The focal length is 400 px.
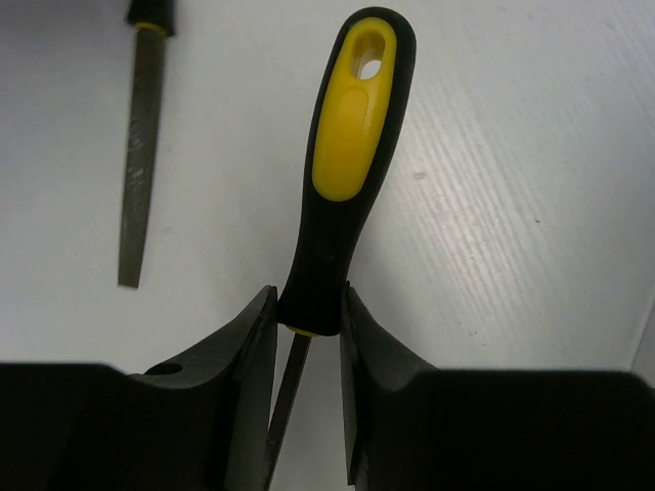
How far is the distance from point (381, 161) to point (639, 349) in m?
0.180

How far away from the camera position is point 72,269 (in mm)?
255

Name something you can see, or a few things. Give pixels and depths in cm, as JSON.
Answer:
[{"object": "handle", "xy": [353, 134], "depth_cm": 11.9}]

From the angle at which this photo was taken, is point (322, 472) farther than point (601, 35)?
Yes

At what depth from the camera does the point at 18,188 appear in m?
0.257

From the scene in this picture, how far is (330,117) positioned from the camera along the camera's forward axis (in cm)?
12.0

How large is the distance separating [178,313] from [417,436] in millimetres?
227

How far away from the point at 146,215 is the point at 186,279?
0.046 m

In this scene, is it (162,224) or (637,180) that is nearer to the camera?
(637,180)

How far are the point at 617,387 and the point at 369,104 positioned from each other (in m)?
0.101

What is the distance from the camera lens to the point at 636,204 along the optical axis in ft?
0.653

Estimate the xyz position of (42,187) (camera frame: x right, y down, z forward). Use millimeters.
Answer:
(-183, -41, 254)

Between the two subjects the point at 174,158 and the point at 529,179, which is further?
the point at 174,158

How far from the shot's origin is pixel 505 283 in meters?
0.212

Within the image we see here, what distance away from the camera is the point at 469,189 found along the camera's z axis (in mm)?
212

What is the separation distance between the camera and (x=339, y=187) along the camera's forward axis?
124 mm

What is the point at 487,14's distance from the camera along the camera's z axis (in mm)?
204

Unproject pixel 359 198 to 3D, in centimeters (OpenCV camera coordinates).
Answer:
(1.0, -1.7, 12.6)
